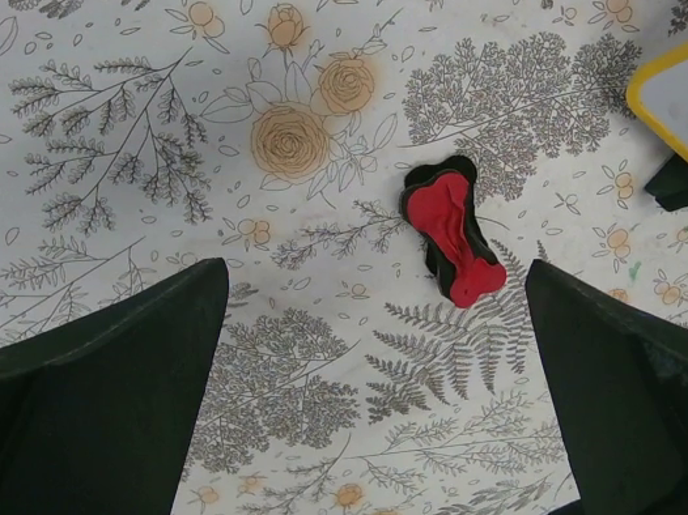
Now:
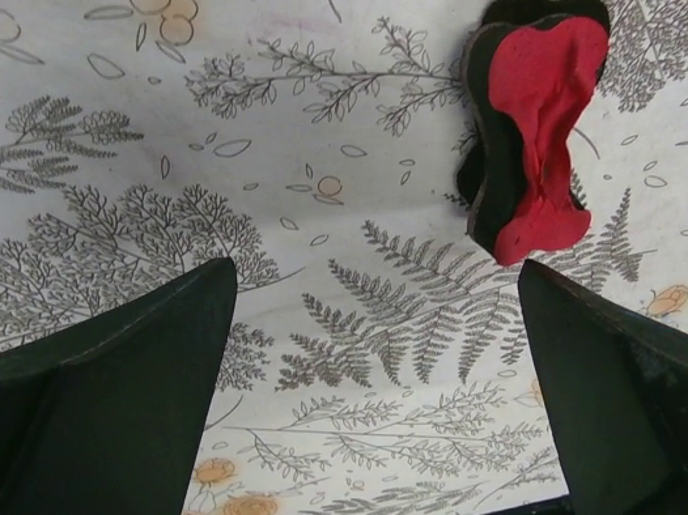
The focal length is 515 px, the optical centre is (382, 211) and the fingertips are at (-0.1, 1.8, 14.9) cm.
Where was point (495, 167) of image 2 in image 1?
[438, 255]
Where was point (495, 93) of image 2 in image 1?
[415, 223]
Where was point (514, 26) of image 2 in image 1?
[415, 188]
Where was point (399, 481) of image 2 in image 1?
[482, 483]
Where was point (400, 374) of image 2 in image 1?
[446, 396]
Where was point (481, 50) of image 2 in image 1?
[403, 203]
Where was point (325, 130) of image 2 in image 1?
[346, 261]
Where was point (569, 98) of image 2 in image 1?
[456, 213]
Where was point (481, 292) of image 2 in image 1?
[475, 327]
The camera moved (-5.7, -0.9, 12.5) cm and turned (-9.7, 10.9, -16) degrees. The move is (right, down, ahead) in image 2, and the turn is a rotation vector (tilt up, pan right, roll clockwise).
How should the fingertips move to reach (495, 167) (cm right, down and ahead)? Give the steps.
Same point in image 1: (438, 255)
Lens distortion: small
Without the rotation = (438, 255) rotated by (9.7, -10.9, 16) degrees = (339, 169)
Shift in x = 339 − 495 = -156 px
Pixels from centre = 339 − 382 = -43 px
Depth = (focal length × move right − pixels from centre × move ahead) ÷ shift = (515 × (-5.7) − (-43) × 12.5) ÷ (-156) = (-2935.5 − (-537.5)) ÷ (-156) = -2398 ÷ (-156) = 15.4 cm
Right of the camera = (x − centre x) × depth ÷ focal length = (495 − 382) × 15.4 ÷ 515 = 3.4 cm
Down from the camera = (y − centre y) × depth ÷ focal length = (167 − 211) × 15.4 ÷ 515 = -1.3 cm
Offset = (right, down, depth) − fingertips = (3.4, -1.3, 15.4) − (-0.1, 1.8, 14.9) = (3.5, -3.1, 0.5) cm
Would closing now pinch that exact spot? no
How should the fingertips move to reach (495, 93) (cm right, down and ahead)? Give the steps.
Same point in image 1: (415, 223)
Lens distortion: small
Without the rotation = (415, 223) rotated by (9.7, -10.9, 16) degrees = (325, 131)
Shift in x = 325 − 495 = -170 px
Pixels from centre = 325 − 382 = -57 px
Depth = (focal length × move right − pixels from centre × move ahead) ÷ shift = (515 × (-5.7) − (-57) × 12.5) ÷ (-170) = (-2935.5 − (-712.5)) ÷ (-170) = -2223 ÷ (-170) = 13.1 cm
Right of the camera = (x − centre x) × depth ÷ focal length = (495 − 382) × 13.1 ÷ 515 = 2.9 cm
Down from the camera = (y − centre y) × depth ÷ focal length = (93 − 211) × 13.1 ÷ 515 = -3.0 cm
Offset = (right, down, depth) − fingertips = (2.9, -3.0, 13.1) − (-0.1, 1.8, 14.9) = (3.0, -4.8, -1.8) cm
Would closing now pinch that exact spot? no
